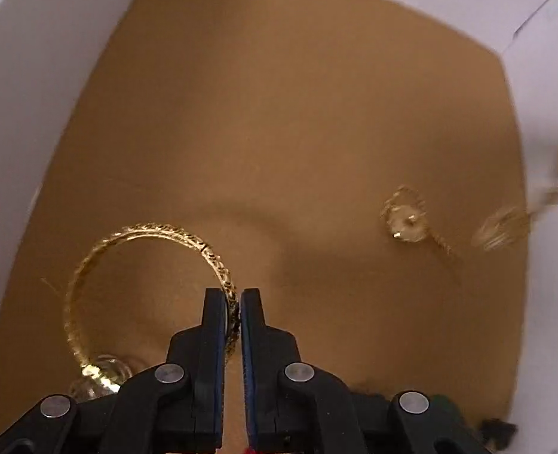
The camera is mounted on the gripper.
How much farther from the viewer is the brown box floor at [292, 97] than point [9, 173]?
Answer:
8cm more distance.
